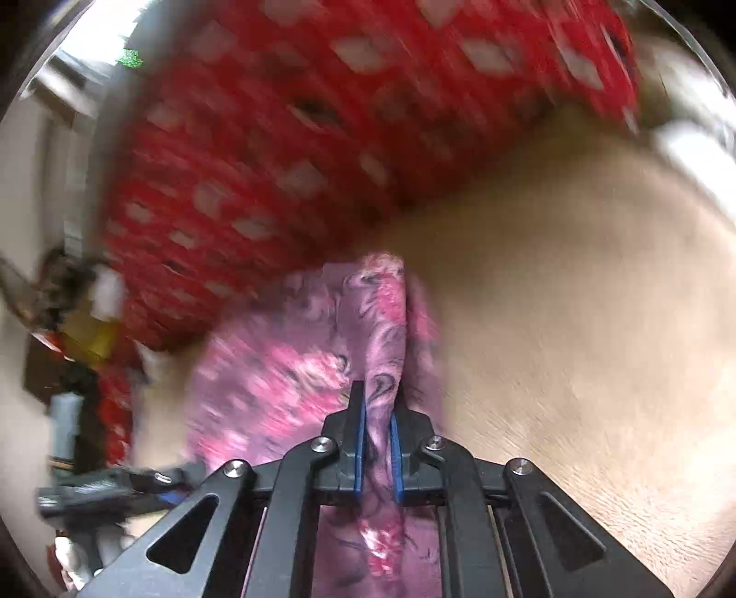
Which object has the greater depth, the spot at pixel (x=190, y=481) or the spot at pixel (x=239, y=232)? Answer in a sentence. The more distant is the spot at pixel (x=239, y=232).
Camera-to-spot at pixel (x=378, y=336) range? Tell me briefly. Estimated at 111 millimeters.
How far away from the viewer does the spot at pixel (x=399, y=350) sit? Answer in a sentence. Its depth is about 106 millimeters.
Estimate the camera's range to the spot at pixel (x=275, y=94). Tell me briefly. 163 millimeters from the camera.
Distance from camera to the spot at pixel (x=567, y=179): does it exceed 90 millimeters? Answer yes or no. yes
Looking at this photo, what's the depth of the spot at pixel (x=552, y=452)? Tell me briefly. Looks like 80 millimeters.
